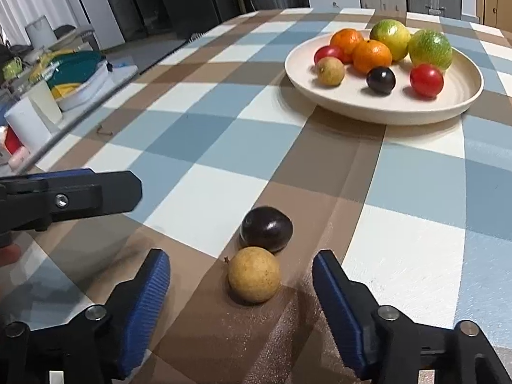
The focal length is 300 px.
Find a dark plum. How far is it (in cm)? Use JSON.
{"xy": [266, 228], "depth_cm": 14.6}
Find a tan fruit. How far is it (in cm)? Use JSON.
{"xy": [254, 274], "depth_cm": 12.7}
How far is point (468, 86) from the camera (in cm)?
20.6
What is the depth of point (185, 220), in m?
0.192
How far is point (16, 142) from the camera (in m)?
0.590
